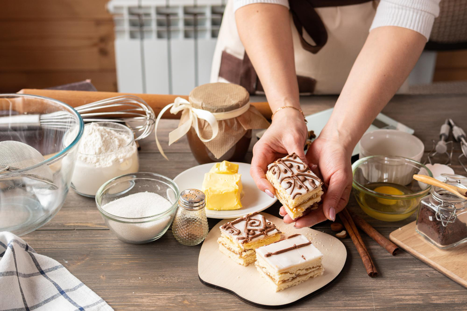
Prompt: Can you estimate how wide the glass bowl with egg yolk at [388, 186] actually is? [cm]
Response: 11.3

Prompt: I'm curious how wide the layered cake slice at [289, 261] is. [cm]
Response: 8.6

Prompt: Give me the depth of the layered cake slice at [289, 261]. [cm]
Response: 75.5

